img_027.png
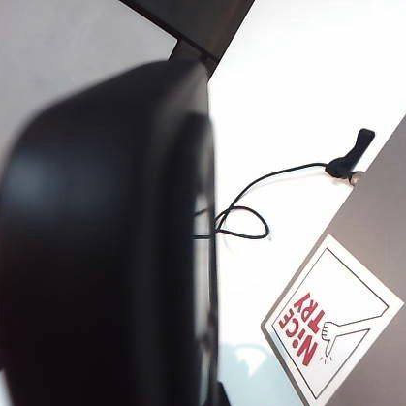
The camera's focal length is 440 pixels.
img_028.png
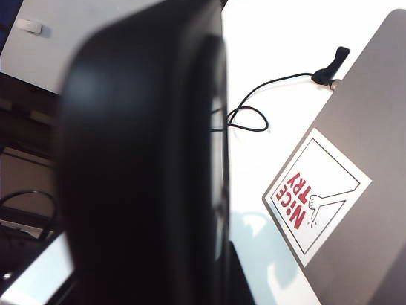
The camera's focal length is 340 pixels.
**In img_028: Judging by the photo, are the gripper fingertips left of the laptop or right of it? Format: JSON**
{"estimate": "left"}

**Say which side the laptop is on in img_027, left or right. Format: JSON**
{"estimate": "right"}

